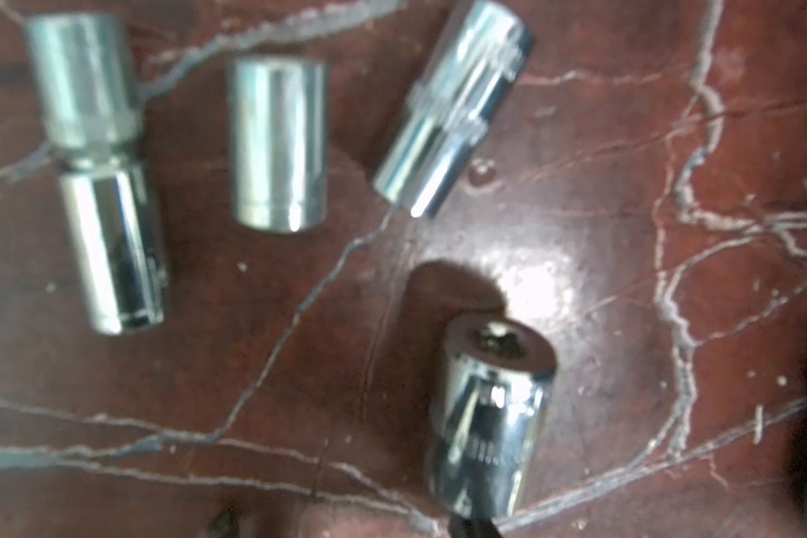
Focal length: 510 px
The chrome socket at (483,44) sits 62 mm from the camera.
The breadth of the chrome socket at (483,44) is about 10 mm.
